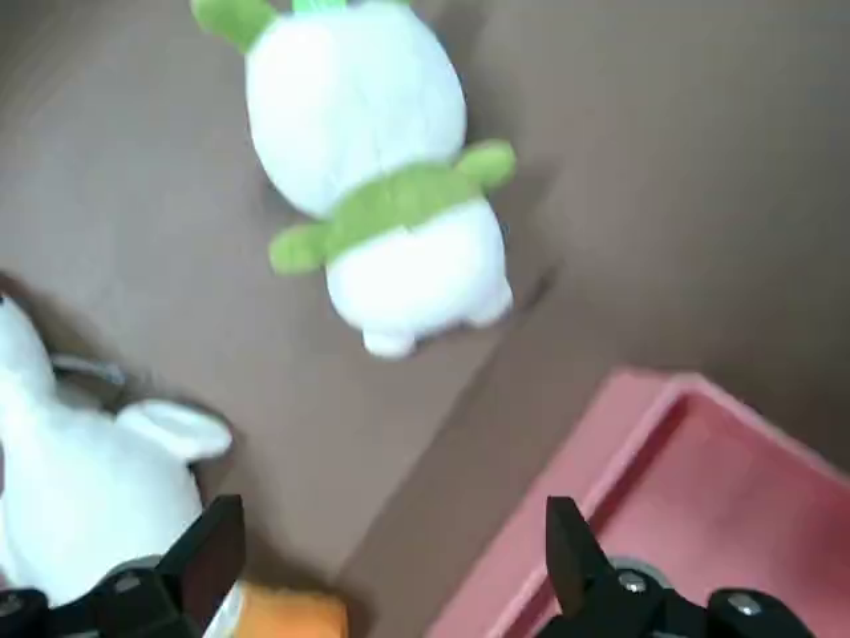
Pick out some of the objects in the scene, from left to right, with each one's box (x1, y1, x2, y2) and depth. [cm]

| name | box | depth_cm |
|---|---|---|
| white plush toy | [0, 292, 345, 638] | 31.5 |
| white green panda plush | [193, 0, 515, 358] | 27.9 |
| pink plastic tray | [428, 372, 850, 638] | 37.9 |

